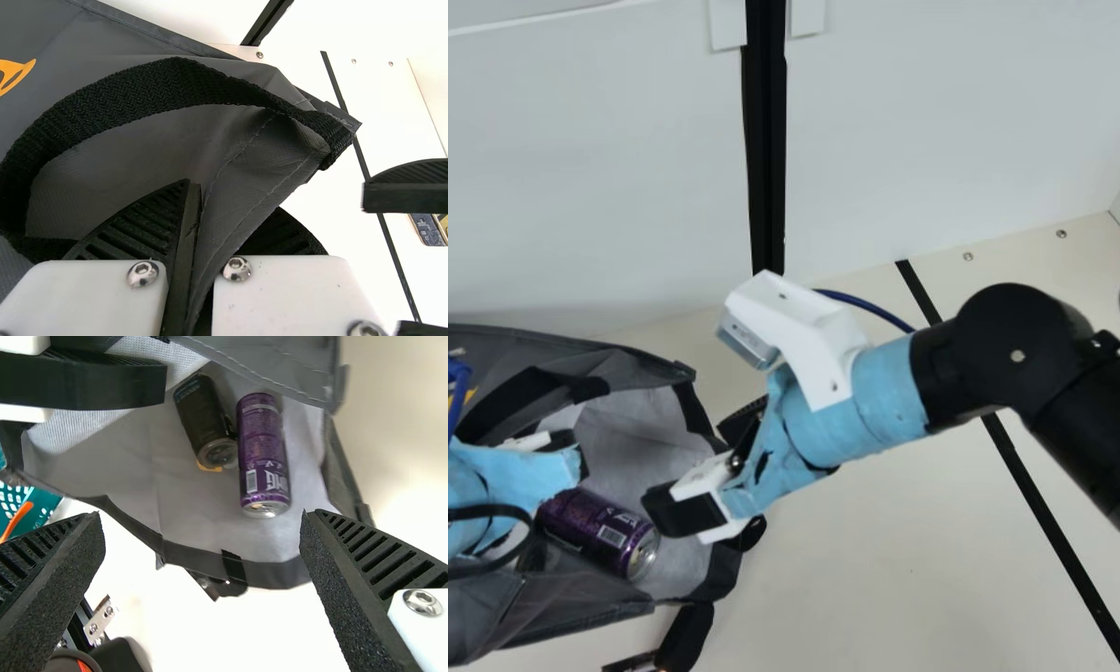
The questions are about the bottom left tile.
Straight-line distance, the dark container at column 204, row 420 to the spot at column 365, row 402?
~20.6 centimetres
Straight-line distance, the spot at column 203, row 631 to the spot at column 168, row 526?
~17.1 centimetres
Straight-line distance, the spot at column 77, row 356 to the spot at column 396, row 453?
~32.9 centimetres
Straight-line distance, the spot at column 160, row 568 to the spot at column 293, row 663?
~21.8 centimetres
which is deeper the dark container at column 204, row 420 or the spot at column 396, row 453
The dark container at column 204, row 420 lies farther out.
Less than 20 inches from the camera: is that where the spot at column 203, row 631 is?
yes
